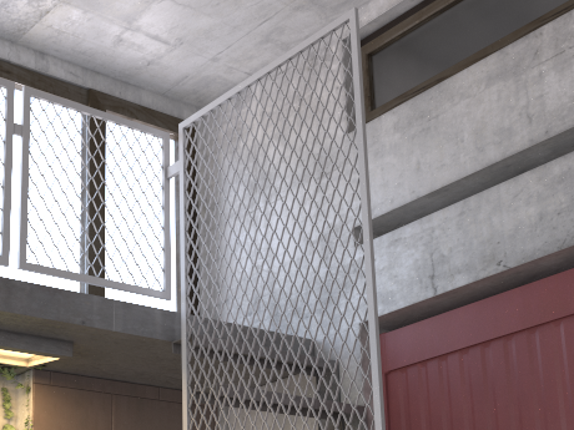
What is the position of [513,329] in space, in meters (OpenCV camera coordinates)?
(1.09, 0.55, 5.19)

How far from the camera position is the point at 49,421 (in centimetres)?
581

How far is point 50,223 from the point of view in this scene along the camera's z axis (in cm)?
650

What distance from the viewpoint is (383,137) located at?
6092 millimetres

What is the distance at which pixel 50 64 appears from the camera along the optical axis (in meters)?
6.86

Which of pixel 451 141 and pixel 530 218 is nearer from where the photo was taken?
pixel 530 218

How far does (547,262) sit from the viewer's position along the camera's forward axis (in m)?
5.11

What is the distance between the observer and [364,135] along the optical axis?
4.68 metres

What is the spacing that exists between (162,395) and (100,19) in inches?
86.8

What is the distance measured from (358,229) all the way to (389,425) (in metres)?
1.13

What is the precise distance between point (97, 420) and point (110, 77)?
7.51 feet

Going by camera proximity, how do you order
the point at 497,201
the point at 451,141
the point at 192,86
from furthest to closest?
the point at 192,86, the point at 451,141, the point at 497,201

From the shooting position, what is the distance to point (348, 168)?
6262 mm

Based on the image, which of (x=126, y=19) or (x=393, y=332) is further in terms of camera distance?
(x=126, y=19)

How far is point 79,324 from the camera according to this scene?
519cm

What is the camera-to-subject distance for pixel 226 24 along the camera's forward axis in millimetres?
6629

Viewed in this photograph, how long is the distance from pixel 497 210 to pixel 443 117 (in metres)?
0.68

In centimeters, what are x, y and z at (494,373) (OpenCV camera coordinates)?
(101, 77, 524)

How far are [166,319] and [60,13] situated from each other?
2.03 metres

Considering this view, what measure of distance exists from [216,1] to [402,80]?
3.77 ft

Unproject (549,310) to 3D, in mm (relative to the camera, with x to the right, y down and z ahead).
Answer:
(1224, 447, 5049)

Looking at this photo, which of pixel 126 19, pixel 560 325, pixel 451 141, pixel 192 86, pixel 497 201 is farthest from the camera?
pixel 192 86
